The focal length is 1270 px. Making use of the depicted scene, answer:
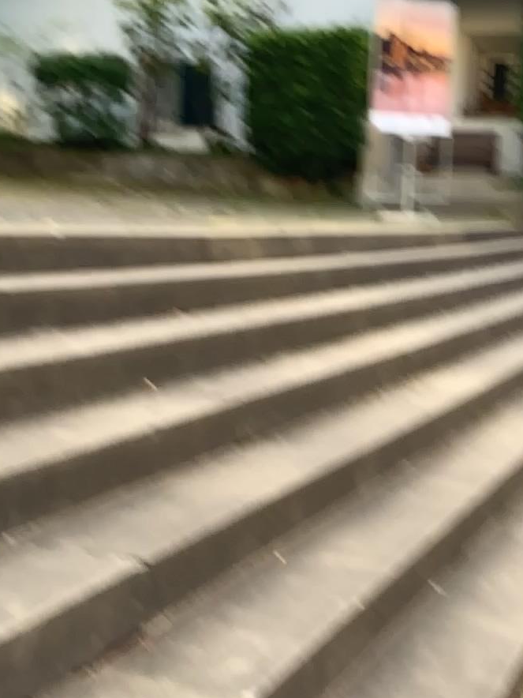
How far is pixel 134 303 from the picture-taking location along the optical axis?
463 cm

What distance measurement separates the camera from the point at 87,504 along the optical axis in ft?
9.67

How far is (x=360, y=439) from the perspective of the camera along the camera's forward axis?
4.39 meters

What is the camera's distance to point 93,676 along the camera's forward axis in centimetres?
233

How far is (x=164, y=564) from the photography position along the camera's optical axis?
2.87 meters

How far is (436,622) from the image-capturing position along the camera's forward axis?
319 cm

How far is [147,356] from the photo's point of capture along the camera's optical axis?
13.5 ft

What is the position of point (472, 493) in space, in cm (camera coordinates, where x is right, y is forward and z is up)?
(73, 434, -50)

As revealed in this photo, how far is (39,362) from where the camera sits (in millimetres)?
3625

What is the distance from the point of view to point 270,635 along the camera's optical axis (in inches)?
112
